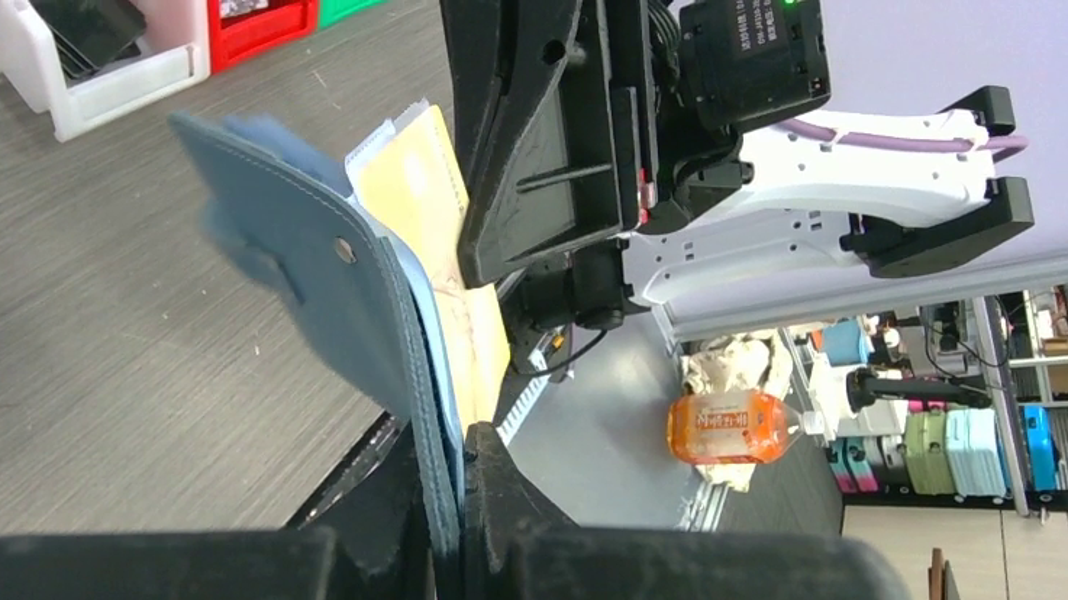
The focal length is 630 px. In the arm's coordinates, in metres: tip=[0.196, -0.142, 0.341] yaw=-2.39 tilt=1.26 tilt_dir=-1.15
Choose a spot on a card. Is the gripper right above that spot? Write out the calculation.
Card: pixel (429, 167)
Spot straight below the gripper: (65, 475)
Gap right in the picture: about 0.000 m
Gap up in the picture: about 0.071 m
Picture right, in the arm's axes = (cos(yaw), sin(yaw)) = (cos(-2.39), sin(-2.39)) = (-0.731, -0.683)
Picture up, in the arm's axes = (-sin(yaw), cos(yaw)) = (0.683, -0.731)
Move = gap right * picture right + gap up * picture up = 0.000 * (-0.731, -0.683) + 0.071 * (0.683, -0.731) = (0.048, -0.052) m
Goal = tip + move = (0.196, -0.142) + (0.048, -0.052) = (0.244, -0.194) m
Distance to move = sqrt(0.048^2 + (-0.052)^2) = 0.071 m
Lined up (within 0.02 m)? 0.071 >= 0.02, so no
